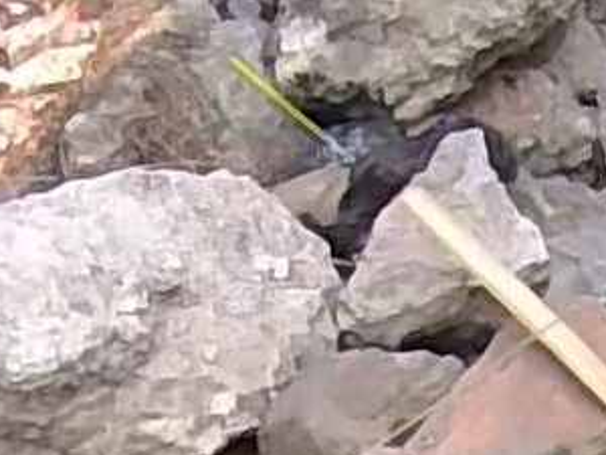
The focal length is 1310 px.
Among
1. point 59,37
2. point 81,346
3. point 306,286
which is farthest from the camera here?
point 59,37

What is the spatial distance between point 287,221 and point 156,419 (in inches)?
9.54

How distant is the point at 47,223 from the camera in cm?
97.1

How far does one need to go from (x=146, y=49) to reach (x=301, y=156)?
19.6cm

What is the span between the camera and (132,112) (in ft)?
3.981

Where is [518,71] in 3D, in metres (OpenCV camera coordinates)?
(0.213, -0.154, 1.287)

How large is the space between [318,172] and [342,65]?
100 millimetres

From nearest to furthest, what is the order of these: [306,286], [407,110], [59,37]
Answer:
[306,286] < [407,110] < [59,37]

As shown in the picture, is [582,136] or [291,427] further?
[582,136]

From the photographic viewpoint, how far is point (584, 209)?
1.220 meters

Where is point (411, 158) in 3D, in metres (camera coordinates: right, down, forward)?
(0.094, -0.060, 1.142)

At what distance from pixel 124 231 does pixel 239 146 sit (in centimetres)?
24.8

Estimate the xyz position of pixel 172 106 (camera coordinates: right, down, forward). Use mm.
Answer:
(-118, -111, 1214)

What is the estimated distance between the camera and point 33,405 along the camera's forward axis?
875mm

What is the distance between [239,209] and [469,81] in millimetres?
272

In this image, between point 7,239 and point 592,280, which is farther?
point 592,280

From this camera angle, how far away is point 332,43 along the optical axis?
3.929ft

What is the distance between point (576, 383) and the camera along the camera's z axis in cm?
89.3

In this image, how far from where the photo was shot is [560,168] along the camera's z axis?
4.133 feet

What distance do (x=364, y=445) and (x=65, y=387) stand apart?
20.1 centimetres

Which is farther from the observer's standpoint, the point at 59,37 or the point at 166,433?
the point at 59,37

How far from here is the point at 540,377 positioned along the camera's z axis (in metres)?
0.905

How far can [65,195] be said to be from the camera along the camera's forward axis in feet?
3.422
